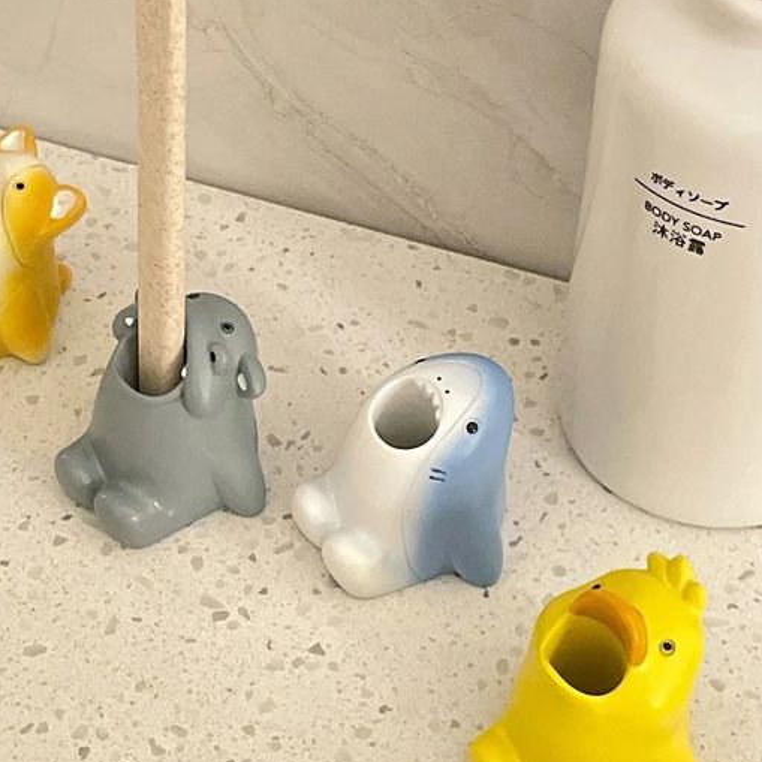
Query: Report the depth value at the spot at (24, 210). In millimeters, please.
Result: 665 millimeters.
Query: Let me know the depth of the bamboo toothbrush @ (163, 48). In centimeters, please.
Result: 56 centimeters.
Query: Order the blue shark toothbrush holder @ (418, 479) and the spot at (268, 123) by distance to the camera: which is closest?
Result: The blue shark toothbrush holder @ (418, 479).
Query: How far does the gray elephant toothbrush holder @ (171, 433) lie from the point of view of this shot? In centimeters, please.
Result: 63 centimeters.
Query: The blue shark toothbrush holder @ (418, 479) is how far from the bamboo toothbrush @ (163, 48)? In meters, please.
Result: 0.12 meters.
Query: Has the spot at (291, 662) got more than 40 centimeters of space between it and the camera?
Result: Yes.
